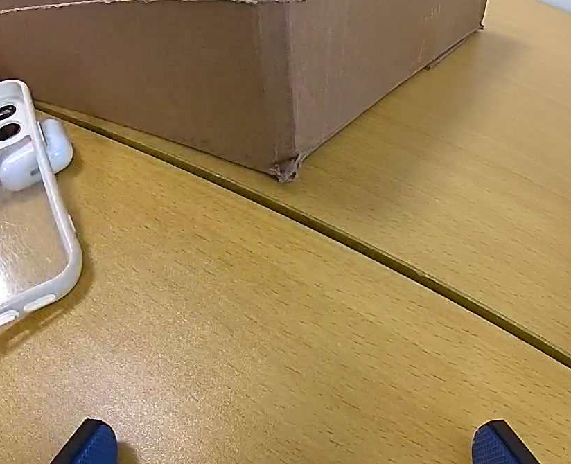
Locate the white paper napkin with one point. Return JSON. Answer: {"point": null}
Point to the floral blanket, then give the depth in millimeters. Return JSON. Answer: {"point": null, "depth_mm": null}
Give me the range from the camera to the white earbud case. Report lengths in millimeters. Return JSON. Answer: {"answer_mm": 209}
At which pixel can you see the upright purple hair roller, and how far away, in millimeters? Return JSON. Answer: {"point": null, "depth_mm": null}
